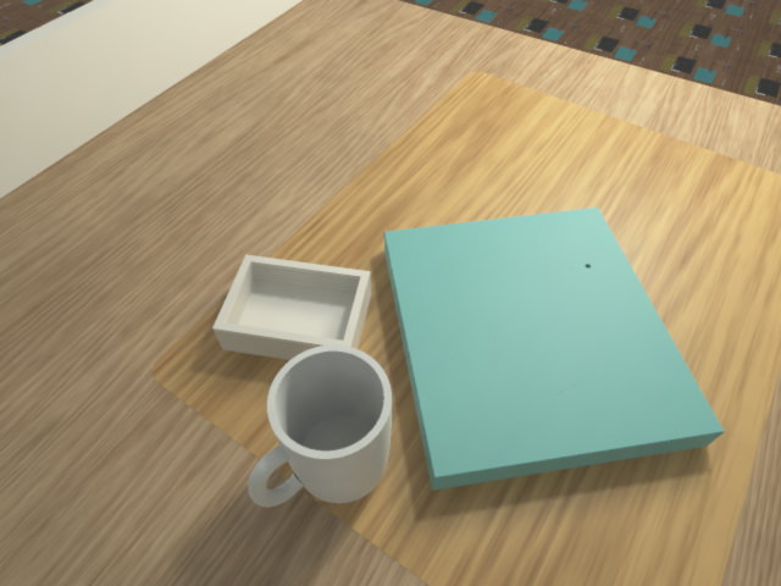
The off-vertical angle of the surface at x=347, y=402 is 3 degrees.
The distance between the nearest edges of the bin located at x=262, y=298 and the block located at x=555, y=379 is 1.8 centimetres.
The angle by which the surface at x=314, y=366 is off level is 90 degrees.
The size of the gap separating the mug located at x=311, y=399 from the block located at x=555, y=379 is 2.4 centimetres.
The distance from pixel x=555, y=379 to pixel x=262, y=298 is 24.2 centimetres.
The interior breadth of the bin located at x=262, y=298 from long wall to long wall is 6.2 centimetres.
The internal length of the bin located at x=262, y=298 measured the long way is 9.3 centimetres.
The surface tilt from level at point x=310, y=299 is 0 degrees.
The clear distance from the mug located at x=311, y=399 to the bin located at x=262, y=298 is 3.4 centimetres.
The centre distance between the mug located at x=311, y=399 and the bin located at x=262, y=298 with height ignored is 12.1 centimetres.
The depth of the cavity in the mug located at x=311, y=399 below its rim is 8.5 centimetres.
